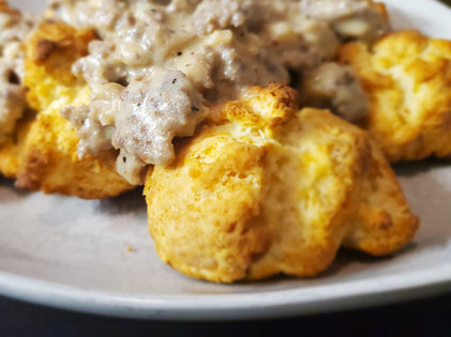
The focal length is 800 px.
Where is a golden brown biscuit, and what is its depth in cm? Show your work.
Location: (272, 194)
Edges: (148, 202), (396, 183)
Span in the image = √((396 - 148)² + (202 - 183)²) = 249 px
Physical span ≈ 7.5 cm
Depth = focal length · physical span / span in the image = 800 · 7.5 / 249 = 24.1 cm
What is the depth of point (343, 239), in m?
0.244
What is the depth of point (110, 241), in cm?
26.8
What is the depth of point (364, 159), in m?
0.251
